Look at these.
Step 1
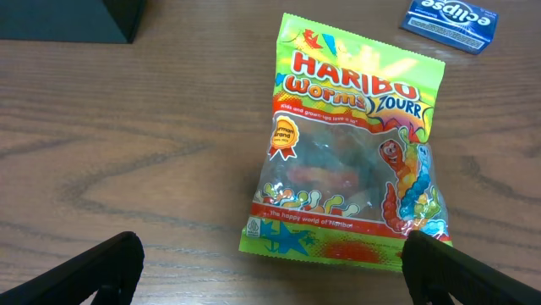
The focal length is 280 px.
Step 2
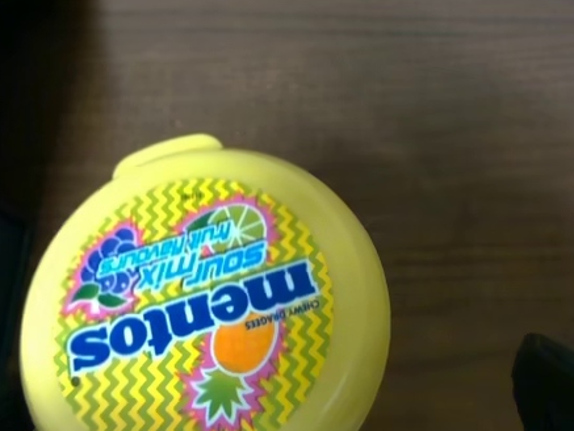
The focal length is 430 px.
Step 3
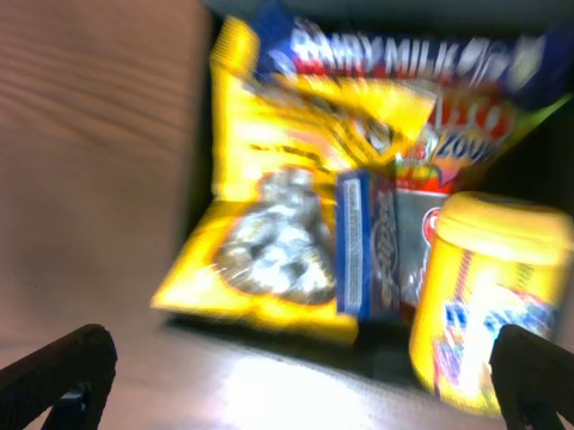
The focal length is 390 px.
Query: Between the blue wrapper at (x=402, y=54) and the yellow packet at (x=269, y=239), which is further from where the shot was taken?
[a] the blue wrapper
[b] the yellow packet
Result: b
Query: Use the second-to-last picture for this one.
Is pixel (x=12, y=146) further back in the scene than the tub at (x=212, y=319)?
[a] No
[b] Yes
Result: b
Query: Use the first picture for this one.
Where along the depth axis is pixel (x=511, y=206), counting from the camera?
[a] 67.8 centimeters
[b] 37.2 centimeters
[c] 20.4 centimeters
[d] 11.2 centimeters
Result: c
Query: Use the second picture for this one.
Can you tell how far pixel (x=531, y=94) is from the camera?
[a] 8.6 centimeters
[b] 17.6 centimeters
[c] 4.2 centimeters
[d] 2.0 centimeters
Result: b
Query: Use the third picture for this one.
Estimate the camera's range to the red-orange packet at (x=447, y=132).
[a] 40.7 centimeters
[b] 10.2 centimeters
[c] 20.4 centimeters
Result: c
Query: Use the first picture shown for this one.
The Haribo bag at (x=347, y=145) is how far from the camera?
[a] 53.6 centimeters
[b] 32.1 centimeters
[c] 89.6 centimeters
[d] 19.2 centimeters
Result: d
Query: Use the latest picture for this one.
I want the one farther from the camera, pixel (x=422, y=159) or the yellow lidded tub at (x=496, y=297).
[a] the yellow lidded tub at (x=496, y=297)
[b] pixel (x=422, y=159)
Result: b
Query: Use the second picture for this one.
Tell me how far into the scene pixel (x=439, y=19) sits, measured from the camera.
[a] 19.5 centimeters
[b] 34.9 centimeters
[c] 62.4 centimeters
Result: a
